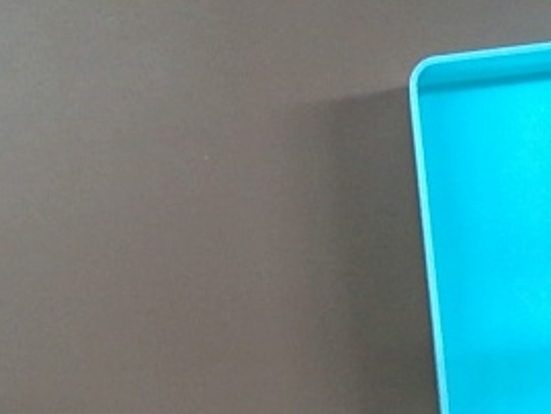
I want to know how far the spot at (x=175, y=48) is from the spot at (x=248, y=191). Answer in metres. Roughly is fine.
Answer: About 0.11 metres
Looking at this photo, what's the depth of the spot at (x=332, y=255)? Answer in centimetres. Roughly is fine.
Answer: About 54 centimetres
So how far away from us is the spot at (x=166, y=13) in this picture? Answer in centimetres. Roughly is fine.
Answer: About 53 centimetres
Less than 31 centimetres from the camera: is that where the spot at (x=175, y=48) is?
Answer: No
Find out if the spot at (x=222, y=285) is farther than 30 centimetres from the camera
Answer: Yes
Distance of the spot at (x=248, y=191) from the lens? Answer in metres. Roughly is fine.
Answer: About 0.54 metres
